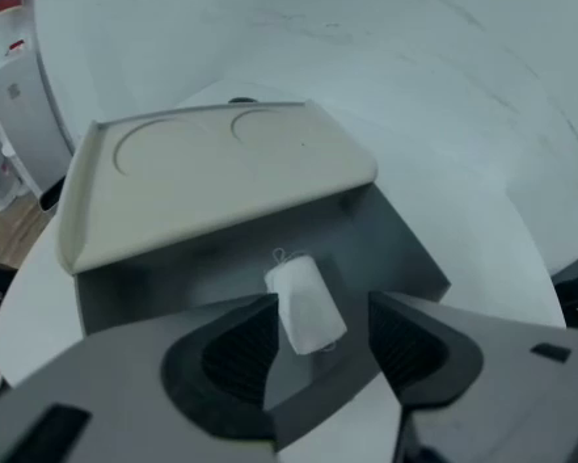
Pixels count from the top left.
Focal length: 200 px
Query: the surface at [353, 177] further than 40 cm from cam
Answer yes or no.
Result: No.
